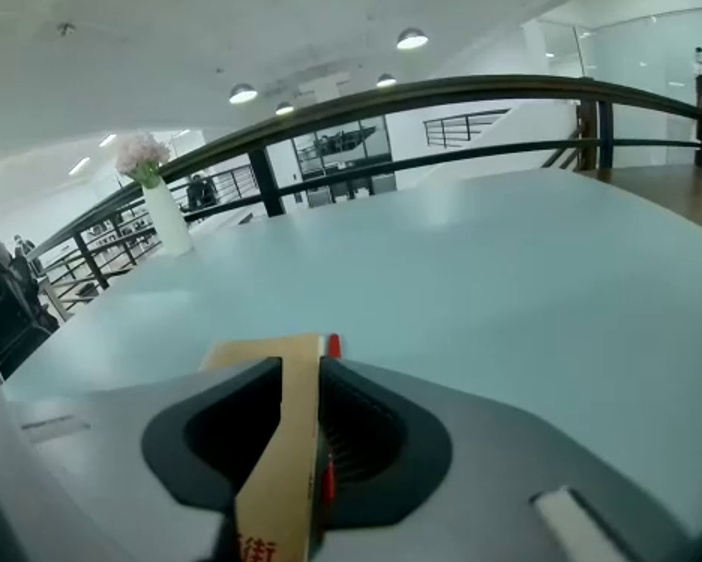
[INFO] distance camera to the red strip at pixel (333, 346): 0.196 meters.
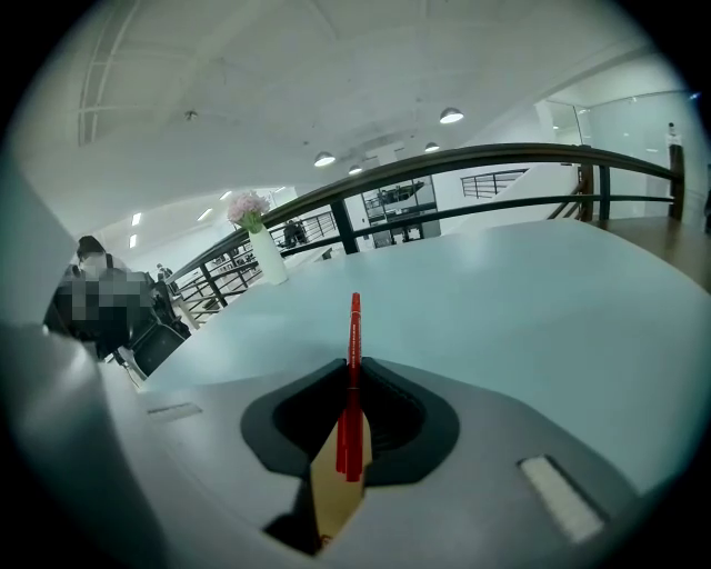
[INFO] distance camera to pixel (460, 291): 0.242 meters.
